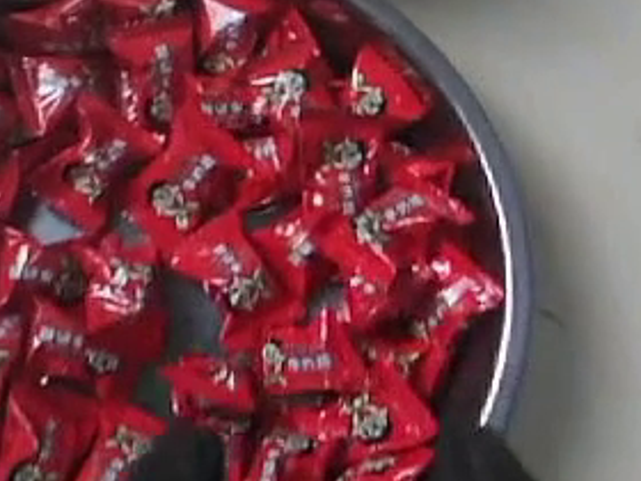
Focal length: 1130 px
Report the point-to-point distance between the spot at (x=296, y=427) and the spot at (x=603, y=273). Use centimetres. Just the number.
11.8
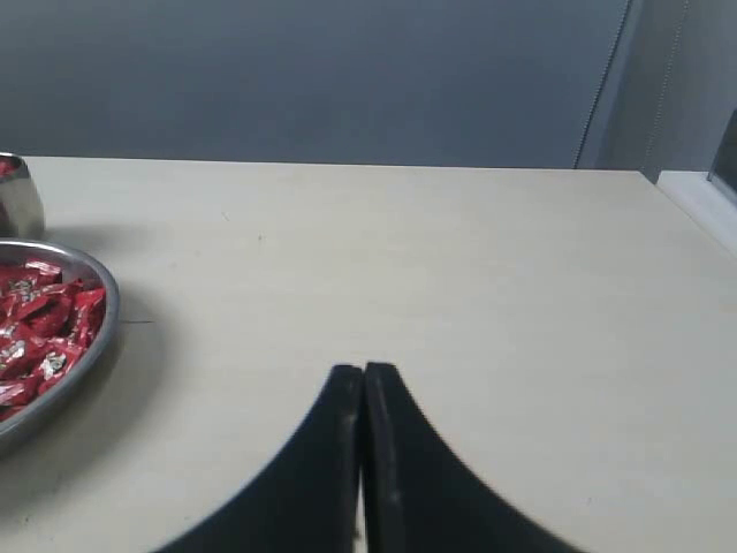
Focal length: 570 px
Report the point-to-point distance between the spot at (x=637, y=54) and the spot at (x=536, y=327). Use centimetres. Just the number.
63.6
